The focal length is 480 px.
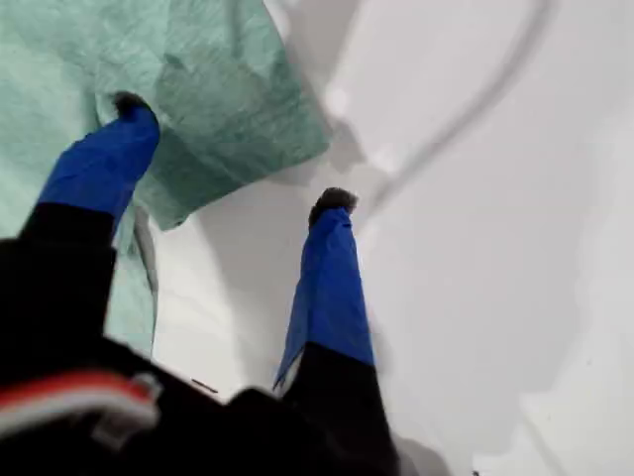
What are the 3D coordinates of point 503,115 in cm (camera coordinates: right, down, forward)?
(6.7, -4.3, 17.3)

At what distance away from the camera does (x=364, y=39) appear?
17.2cm

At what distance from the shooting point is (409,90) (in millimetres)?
177

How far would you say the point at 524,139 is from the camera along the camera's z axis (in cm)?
17.5

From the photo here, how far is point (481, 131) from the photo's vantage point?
0.178 meters

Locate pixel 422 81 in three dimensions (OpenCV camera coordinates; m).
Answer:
(0.039, -0.056, 0.174)

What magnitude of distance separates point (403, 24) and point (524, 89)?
47 millimetres

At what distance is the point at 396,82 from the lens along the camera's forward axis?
0.579 feet

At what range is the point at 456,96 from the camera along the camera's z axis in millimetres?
174

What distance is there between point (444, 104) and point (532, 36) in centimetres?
3.4

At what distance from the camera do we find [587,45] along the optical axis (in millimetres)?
156

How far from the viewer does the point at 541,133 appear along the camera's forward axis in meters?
0.173

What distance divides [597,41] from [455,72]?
0.143ft
